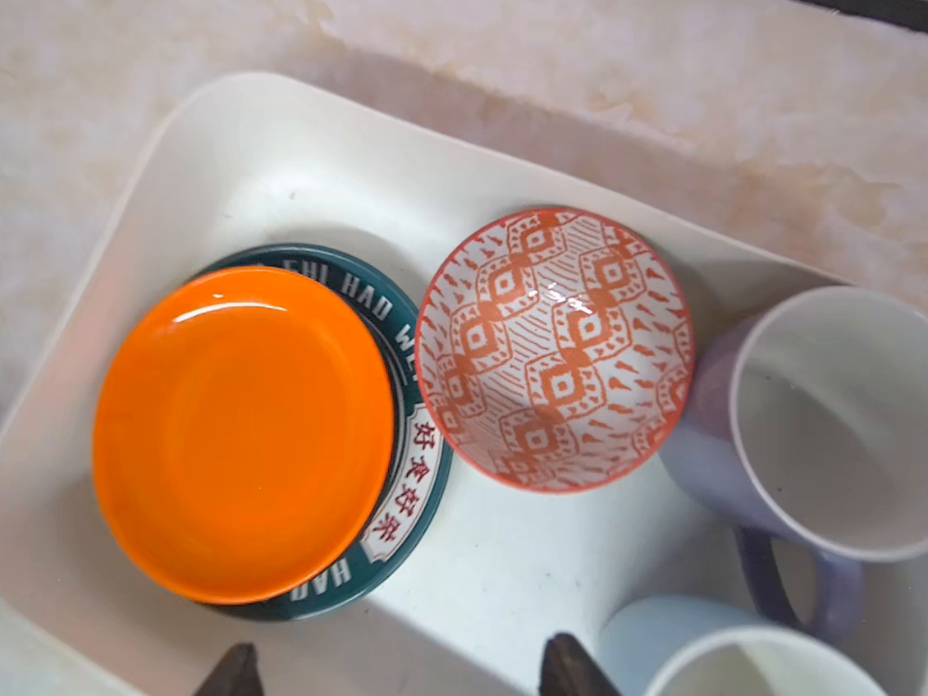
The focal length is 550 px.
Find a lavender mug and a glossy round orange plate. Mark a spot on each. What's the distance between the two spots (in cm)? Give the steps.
Lavender mug: at (819, 423), depth ≈ 26.4 cm
Glossy round orange plate: at (244, 419), depth ≈ 28.1 cm
Offset in the image plane ≈ 28.0 cm
Depth offset = 28.1 − 26.4 = 1.7 cm
Total distance = √(offset in the image plane² + depth offset²) = √(28.0² + 1.7²) = 28.1 cm
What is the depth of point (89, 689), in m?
0.297
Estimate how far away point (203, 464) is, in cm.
27.8
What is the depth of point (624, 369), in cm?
26.6
